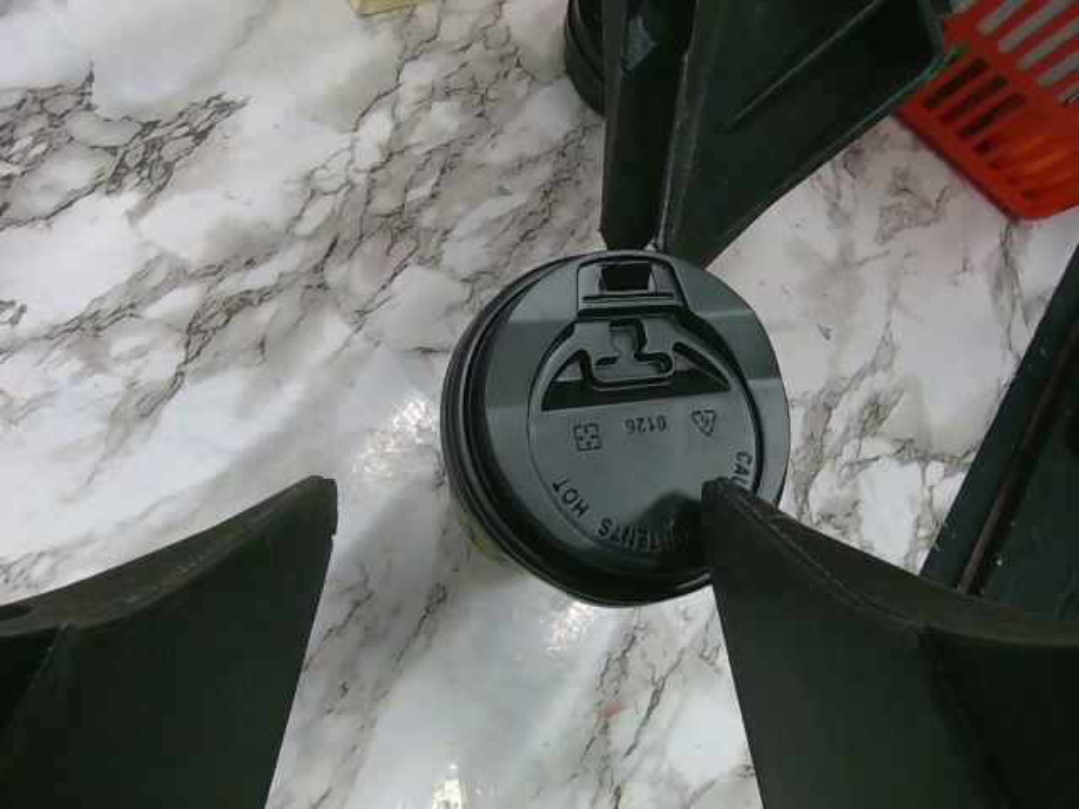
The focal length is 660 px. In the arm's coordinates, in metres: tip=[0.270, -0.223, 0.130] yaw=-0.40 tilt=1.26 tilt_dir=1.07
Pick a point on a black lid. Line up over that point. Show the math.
Black lid: pixel (612, 386)
Going straight down, the gripper lands at: (515, 495)
Offset right in the picture ≈ 0.021 m
Offset up in the picture ≈ 0.026 m
Picture right, in the arm's axes = (cos(yaw), sin(yaw)) = (cos(-0.40), sin(-0.40)) = (0.921, -0.389)
Picture up, in the arm's axes = (-sin(yaw), cos(yaw)) = (0.389, 0.921)
Move = offset right × picture right + offset up × picture up = 0.021 × (0.921, -0.389) + 0.026 × (0.389, 0.921) = (0.029, 0.016) m
Target = tip + move = (0.270, -0.223) + (0.029, 0.016) = (0.299, -0.207) m
Length of the move = √(0.029² + 0.016²) = 0.033 m
Lined up already (within 0.02 m)? 0.033 ≥ 0.02, so no
